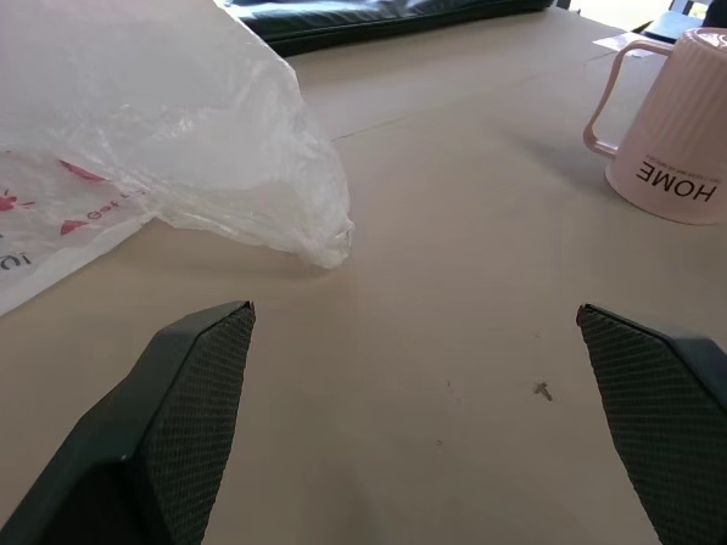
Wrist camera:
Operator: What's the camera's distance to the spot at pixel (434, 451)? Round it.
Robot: 6 inches
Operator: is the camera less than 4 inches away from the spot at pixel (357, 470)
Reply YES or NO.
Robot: NO
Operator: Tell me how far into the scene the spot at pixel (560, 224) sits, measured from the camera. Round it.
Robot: 11 inches
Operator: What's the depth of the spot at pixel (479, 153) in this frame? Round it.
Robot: 13 inches
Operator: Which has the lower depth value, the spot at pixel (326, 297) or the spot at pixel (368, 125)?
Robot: the spot at pixel (326, 297)
